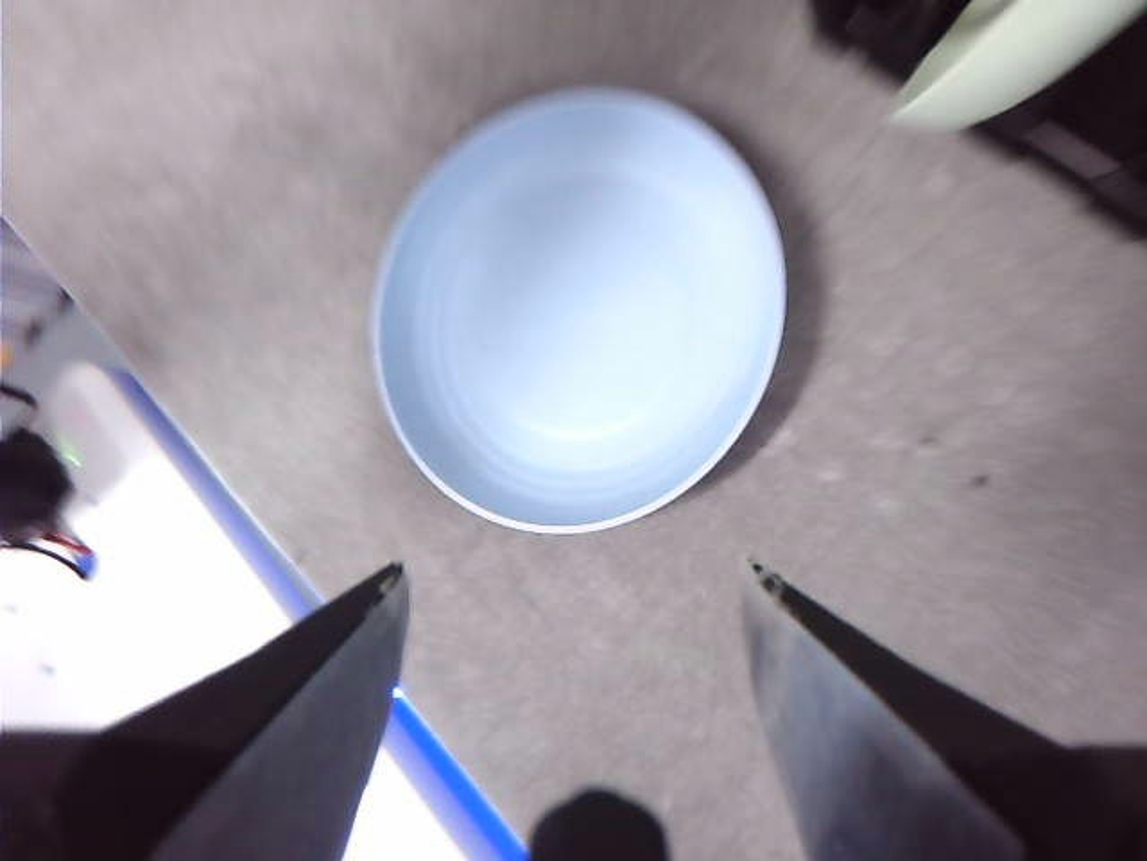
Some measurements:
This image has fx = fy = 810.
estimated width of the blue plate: 7.8 inches
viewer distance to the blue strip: 17.3 inches
